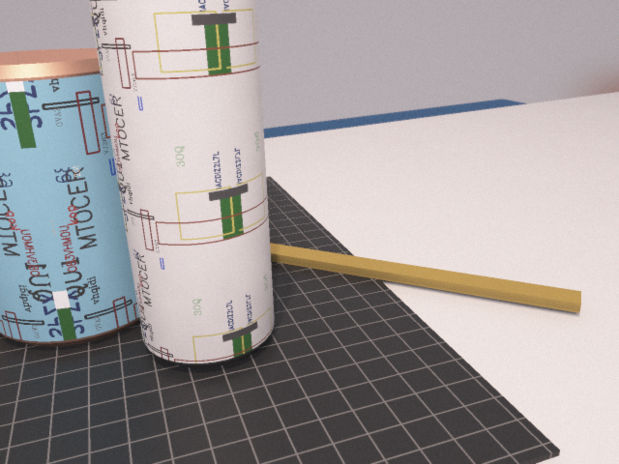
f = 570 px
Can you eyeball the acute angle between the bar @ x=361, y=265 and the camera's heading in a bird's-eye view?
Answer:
66 deg
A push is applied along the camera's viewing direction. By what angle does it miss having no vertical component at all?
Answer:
22 deg
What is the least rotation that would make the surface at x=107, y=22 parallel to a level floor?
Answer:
90 deg
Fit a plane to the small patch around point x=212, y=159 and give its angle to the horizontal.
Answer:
90 deg
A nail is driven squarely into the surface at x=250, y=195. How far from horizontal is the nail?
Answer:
0 deg
